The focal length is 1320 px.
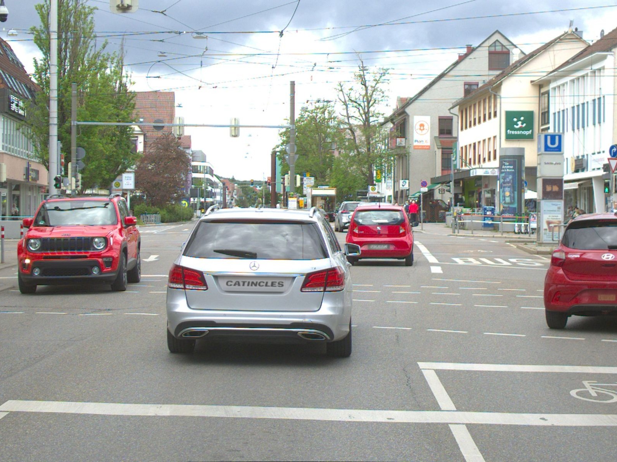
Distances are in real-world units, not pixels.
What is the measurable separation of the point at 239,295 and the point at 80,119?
209 ft

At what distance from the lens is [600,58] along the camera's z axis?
77.3 meters

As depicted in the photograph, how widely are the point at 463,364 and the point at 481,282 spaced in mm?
12853

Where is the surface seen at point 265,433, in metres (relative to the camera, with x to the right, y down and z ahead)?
(-0.29, 1.36, 8.94)

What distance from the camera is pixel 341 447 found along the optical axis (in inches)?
340

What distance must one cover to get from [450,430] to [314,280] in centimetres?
296

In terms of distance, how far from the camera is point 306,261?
12013 millimetres

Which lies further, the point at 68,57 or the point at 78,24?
the point at 78,24

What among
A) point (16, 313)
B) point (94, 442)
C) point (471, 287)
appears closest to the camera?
point (94, 442)

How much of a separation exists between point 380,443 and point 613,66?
70051 mm

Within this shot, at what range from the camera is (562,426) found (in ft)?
31.5

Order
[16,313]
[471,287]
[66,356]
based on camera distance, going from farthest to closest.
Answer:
[471,287]
[16,313]
[66,356]

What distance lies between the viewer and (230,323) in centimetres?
1183

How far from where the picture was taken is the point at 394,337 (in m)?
15.5

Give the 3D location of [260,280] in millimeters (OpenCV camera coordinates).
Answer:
(-432, 437, 11852)

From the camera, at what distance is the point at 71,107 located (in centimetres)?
7481

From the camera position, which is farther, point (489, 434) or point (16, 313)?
point (16, 313)

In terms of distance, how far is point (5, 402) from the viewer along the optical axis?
9981 millimetres

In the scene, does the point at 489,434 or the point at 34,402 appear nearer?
the point at 489,434

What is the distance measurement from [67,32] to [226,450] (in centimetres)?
6572

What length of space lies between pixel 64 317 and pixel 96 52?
59.9 m

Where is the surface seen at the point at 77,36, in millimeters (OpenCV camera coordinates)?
(-13425, -11226, 76533)

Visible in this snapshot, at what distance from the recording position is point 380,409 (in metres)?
10.2
